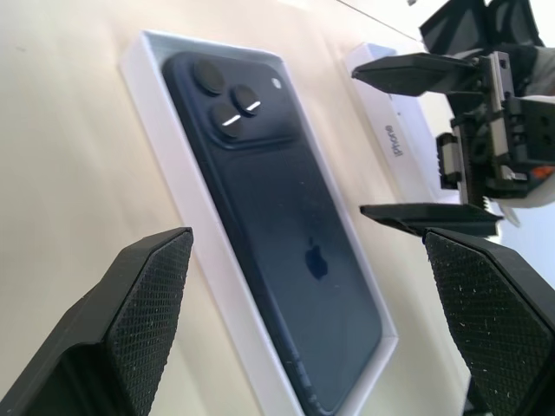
Is pixel 208,391 nearer to the point the photo was taken from than pixel 496,333? True or false?
False.
How far away from the viewer does pixel 156,244 sit?
Close to 82 mm.
Find out if pixel 16,67 is farther than 80 mm from the camera
True or false?
True.
What distance separates pixel 446,401 from the camera?
258 mm.
